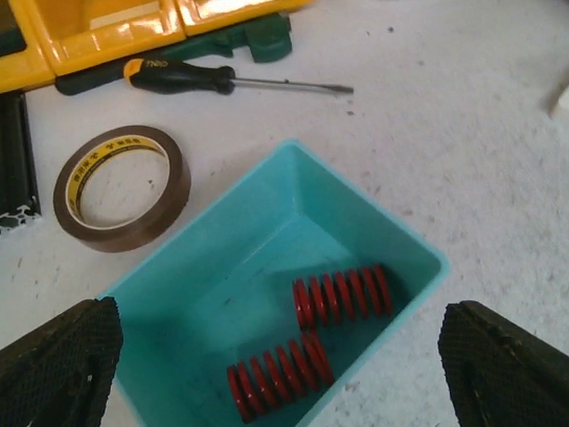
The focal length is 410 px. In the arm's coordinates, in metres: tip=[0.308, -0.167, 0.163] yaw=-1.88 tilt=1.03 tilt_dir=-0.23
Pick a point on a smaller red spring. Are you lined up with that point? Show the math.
Smaller red spring: at (280, 385)
Going straight down, the gripper lands at: (322, 390)
Gap right in the picture ≈ -0.021 m
Gap up in the picture ≈ 0.002 m
Picture right, in the arm's axes = (cos(yaw), sin(yaw)) = (cos(-1.88), sin(-1.88)) = (-0.304, -0.953)
Picture up, in the arm's axes = (-sin(yaw), cos(yaw)) = (0.953, -0.304)
Move = gap right × picture right + gap up × picture up = -0.021 × (-0.304, -0.953) + 0.002 × (0.953, -0.304) = (0.008, 0.019) m
Target = tip + move = (0.308, -0.167) + (0.008, 0.019) = (0.316, -0.148) m
Length of the move = √(0.008² + 0.019²) = 0.021 m
Lined up (within 0.02 m)? 0.021 ≥ 0.02, so no
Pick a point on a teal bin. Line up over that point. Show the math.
Teal bin: at (208, 304)
Going straight down, the gripper lands at: (322, 390)
Gap right in the picture ≈ -0.070 m
Gap up in the picture ≈ 0.051 m
Picture right, in the arm's axes = (cos(yaw), sin(yaw)) = (cos(-1.88), sin(-1.88)) = (-0.304, -0.953)
Picture up, in the arm's axes = (-sin(yaw), cos(yaw)) = (0.953, -0.304)
Move = gap right × picture right + gap up × picture up = -0.070 × (-0.304, -0.953) + 0.051 × (0.953, -0.304) = (0.070, 0.051) m
Target = tip + move = (0.308, -0.167) + (0.070, 0.051) = (0.378, -0.116) m
Length of the move = √(0.070² + 0.051²) = 0.087 m
Lined up before moving (within 0.02 m)? 0.087 ≥ 0.02, so no
